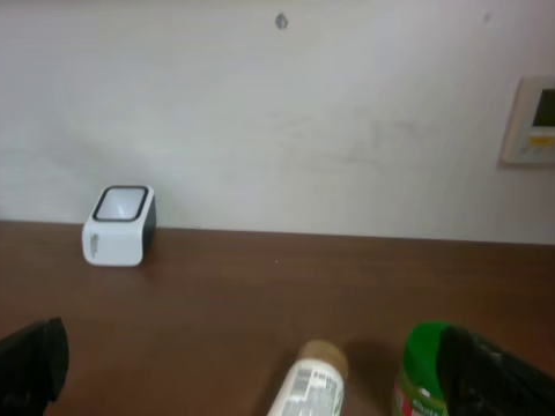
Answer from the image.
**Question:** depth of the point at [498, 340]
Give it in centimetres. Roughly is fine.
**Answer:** 44 centimetres

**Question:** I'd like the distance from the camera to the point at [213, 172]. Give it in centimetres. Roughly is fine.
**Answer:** 63 centimetres

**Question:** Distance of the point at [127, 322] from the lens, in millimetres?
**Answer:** 430 millimetres

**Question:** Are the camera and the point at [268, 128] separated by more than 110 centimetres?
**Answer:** no

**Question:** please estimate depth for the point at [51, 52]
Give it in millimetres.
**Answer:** 551 millimetres

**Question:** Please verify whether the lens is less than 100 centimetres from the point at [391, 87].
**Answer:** yes

